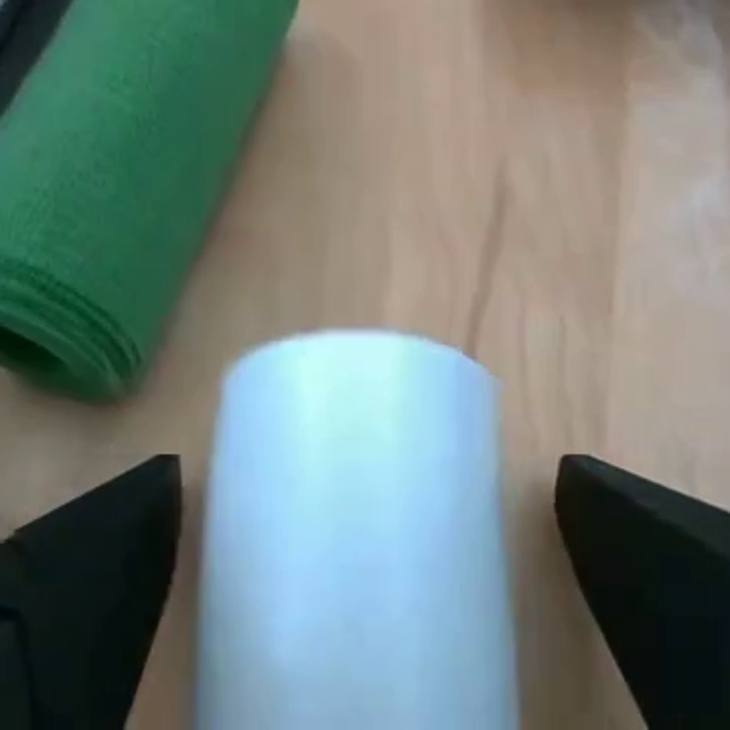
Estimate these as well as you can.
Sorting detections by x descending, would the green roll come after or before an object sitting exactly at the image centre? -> after
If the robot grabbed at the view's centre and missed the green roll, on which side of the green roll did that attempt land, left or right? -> right
